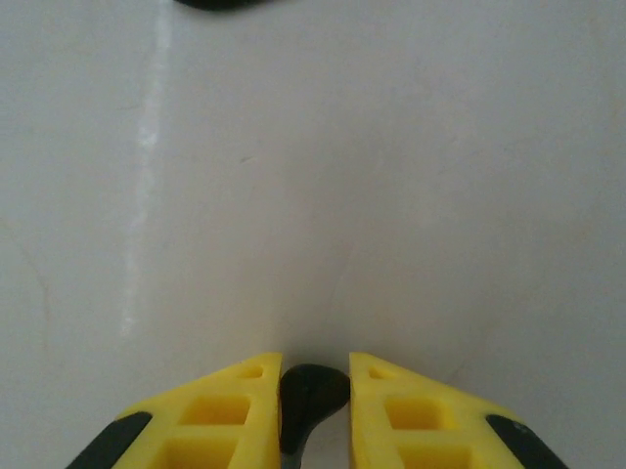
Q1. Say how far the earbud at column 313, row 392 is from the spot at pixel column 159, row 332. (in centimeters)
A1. 4.3 centimeters

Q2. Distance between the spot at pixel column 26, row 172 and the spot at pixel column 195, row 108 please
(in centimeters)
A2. 4.7 centimeters

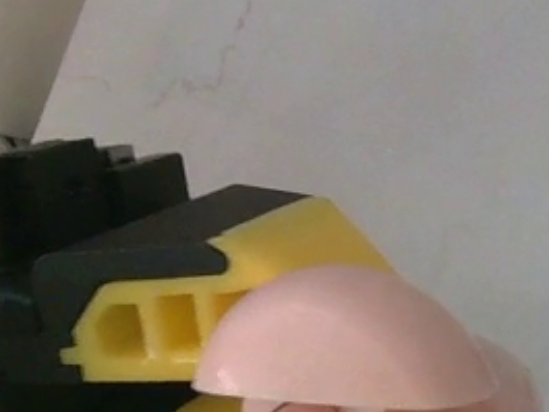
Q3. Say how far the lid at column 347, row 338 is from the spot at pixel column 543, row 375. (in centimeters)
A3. 22.2 centimeters

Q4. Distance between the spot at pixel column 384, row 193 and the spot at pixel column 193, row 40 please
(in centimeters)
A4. 19.8 centimeters

